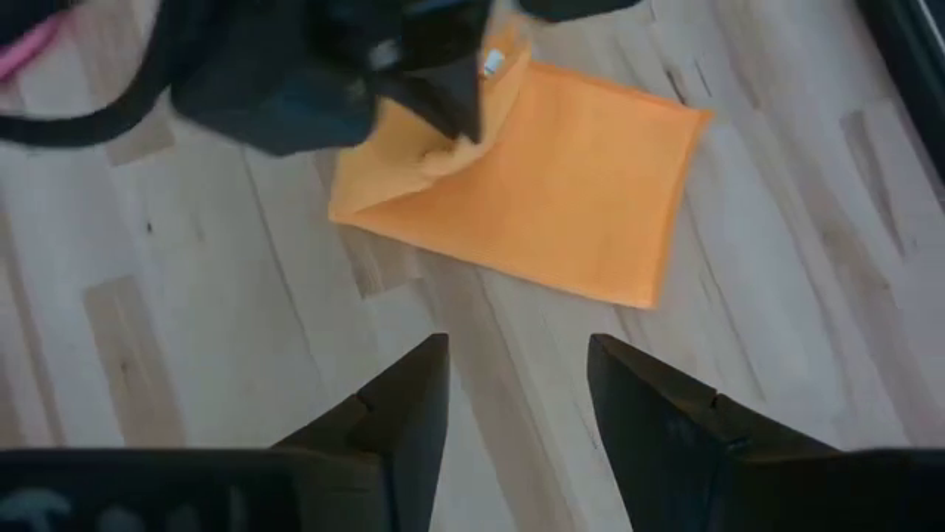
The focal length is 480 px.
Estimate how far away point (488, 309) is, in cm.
32.0
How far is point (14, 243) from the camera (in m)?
0.322
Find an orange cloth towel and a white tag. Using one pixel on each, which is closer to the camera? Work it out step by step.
Orange cloth towel: pixel (547, 204), depth ≈ 32.7 cm
White tag: pixel (496, 64), depth ≈ 27.5 cm
Comparison: 27.5 < 32.7
Closer: white tag
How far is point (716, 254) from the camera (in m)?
0.324
